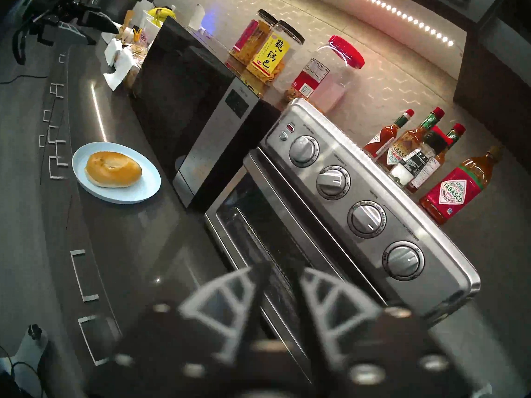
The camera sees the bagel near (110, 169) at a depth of 40.0 centimetres.
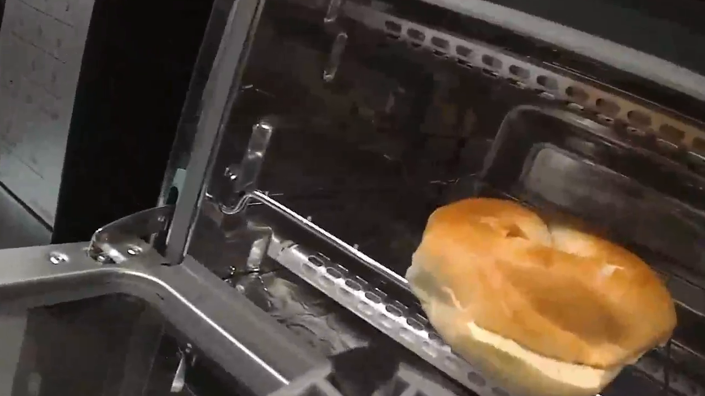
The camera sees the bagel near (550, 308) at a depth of 15.7 centimetres.
